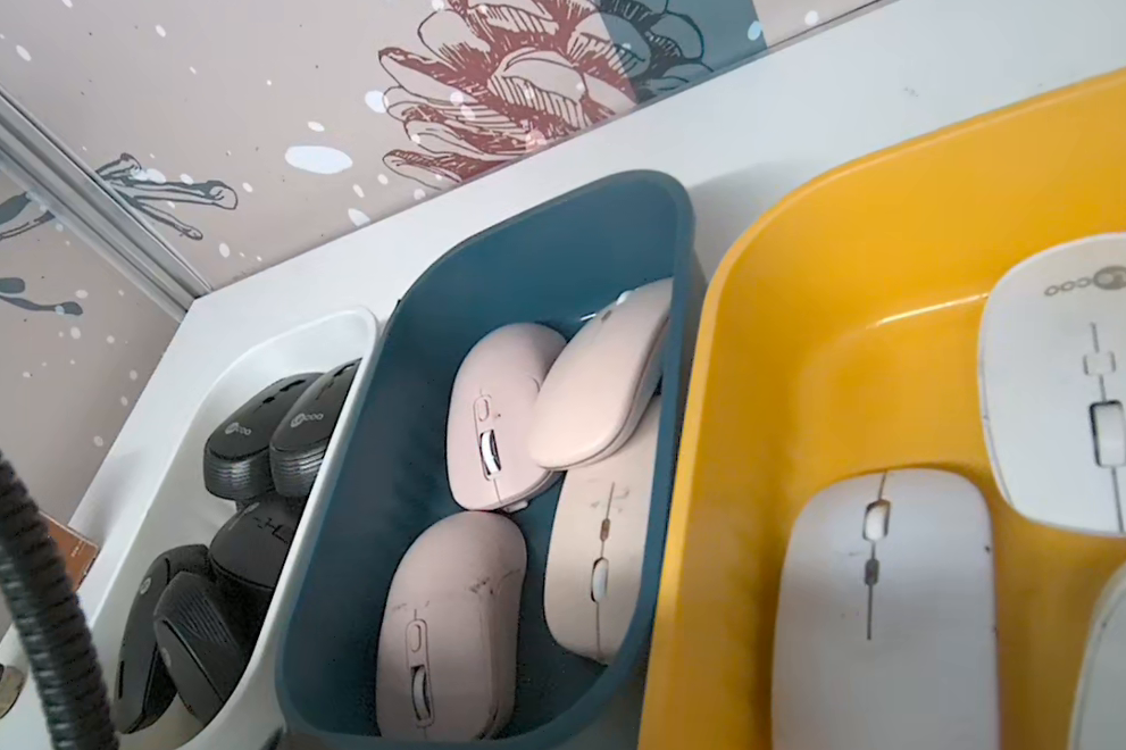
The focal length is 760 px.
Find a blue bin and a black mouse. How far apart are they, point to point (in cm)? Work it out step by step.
Blue bin: at (598, 242), depth ≈ 35.7 cm
Black mouse: at (310, 422), depth ≈ 39.1 cm
Offset across the image ≈ 16.0 cm
Depth offset = 39.1 - 35.7 = 3.4 cm
Straight-line distance = sqrt(offset across the image^2 + depth offset^2) = sqrt(16.0^2 + 3.4^2) = 16.4 cm
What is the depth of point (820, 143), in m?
0.373
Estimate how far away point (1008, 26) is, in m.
0.340
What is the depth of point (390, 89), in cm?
59.2
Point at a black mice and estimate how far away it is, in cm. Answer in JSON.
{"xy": [143, 677], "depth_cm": 38.1}
